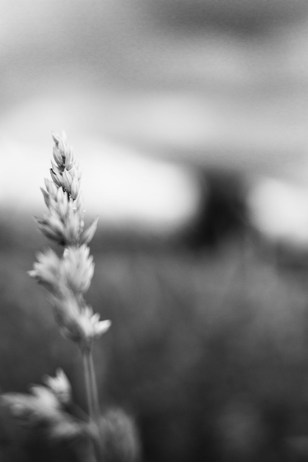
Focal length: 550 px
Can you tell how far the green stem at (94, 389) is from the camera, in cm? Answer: ~14.1 cm
